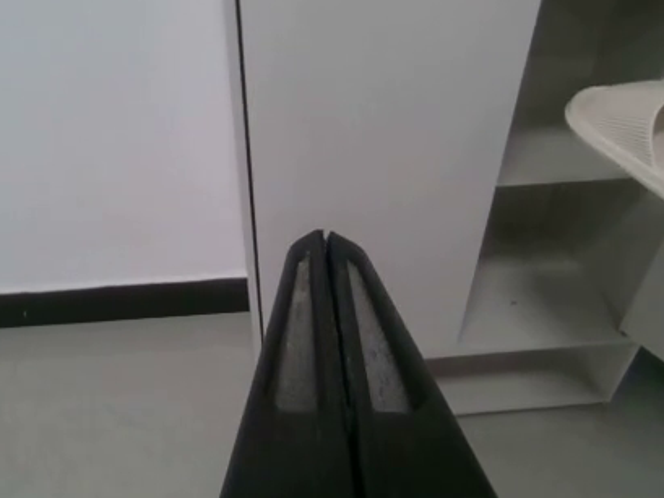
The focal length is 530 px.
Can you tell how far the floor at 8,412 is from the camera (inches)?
24
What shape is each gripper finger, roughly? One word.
Tapered
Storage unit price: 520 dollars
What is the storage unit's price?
520 dollars
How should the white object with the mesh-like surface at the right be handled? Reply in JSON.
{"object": "white object with mesh-like surface", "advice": "Grip it gently by the rim and avoid squeezing it."}
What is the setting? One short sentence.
It is an indoor space with a plain wall and a smooth grey floor.
